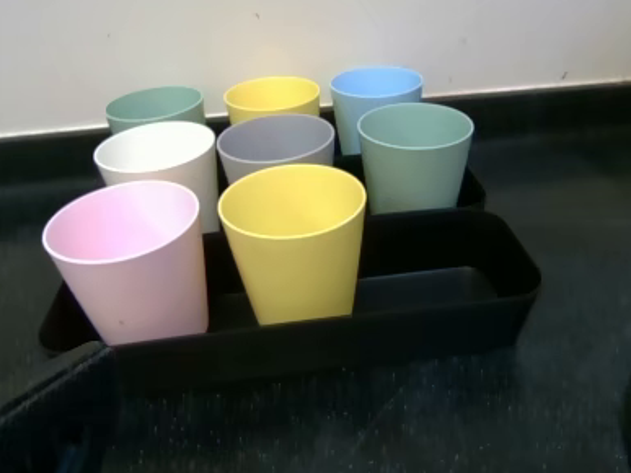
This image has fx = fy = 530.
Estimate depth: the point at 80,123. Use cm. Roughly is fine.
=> approx. 48 centimetres
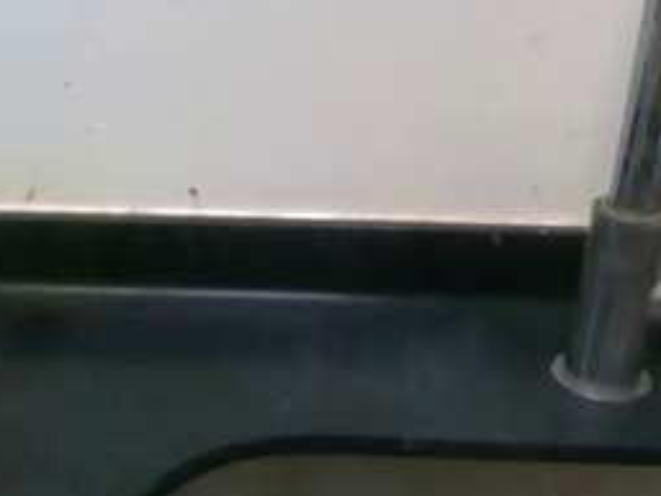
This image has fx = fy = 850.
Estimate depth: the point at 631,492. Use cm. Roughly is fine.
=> approx. 38 centimetres
